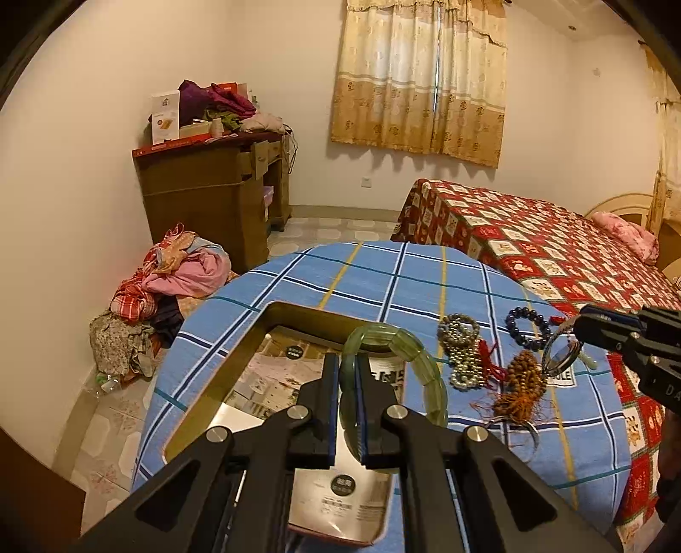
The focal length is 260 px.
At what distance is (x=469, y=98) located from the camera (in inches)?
60.17

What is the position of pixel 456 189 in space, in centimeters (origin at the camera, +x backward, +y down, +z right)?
(-113.3, -51.3, 55.3)

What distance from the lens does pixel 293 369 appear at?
0.832 ft

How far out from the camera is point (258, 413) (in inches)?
8.12

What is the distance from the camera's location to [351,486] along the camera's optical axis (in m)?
0.160

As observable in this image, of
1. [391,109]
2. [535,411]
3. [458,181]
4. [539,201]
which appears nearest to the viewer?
[535,411]

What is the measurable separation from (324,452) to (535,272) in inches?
24.61

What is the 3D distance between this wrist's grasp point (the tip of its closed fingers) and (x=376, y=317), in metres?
0.204

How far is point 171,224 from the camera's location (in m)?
1.081

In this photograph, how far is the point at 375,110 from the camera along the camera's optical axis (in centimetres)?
168.4

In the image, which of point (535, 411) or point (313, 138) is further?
point (313, 138)

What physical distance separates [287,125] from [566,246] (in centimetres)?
206.6

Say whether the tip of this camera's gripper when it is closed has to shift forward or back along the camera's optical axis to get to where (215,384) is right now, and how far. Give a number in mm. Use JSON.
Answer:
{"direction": "forward", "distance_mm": 56}

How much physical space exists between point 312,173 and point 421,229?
1260 millimetres

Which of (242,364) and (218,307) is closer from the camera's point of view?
(242,364)

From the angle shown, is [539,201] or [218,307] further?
[539,201]

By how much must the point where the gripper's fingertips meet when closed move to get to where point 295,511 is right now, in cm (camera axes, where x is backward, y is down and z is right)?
(-0.7, 12.1, -3.4)

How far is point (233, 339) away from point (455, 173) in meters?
2.365

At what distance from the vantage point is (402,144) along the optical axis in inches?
72.31

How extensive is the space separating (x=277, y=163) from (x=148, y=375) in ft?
5.095

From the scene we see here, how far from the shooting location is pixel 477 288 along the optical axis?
1.283 feet

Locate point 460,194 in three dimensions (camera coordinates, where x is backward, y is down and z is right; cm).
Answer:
(-105.3, -45.4, 53.5)

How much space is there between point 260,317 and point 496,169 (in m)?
2.537

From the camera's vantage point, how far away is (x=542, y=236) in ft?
2.373

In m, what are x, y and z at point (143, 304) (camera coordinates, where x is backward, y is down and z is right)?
(-0.837, 0.045, -0.809)

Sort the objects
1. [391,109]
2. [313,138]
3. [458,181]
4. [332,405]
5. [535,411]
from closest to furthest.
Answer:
[332,405]
[535,411]
[391,109]
[313,138]
[458,181]

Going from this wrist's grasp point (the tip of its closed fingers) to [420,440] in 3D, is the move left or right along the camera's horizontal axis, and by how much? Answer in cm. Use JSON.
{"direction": "right", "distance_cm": 2.2}
